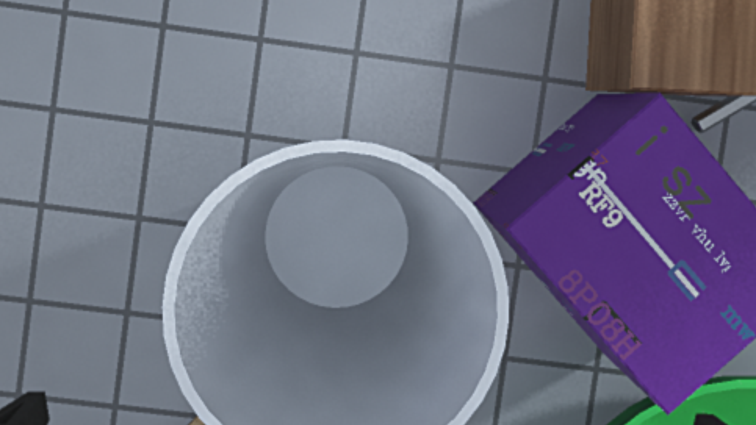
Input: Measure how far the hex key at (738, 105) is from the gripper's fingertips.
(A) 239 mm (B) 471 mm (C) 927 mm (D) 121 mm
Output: (A) 239 mm
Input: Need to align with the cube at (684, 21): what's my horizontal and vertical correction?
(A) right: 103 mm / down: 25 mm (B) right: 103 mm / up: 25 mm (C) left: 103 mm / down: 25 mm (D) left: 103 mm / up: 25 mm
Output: (B) right: 103 mm / up: 25 mm
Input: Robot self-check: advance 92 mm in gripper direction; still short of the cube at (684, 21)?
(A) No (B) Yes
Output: (B) Yes
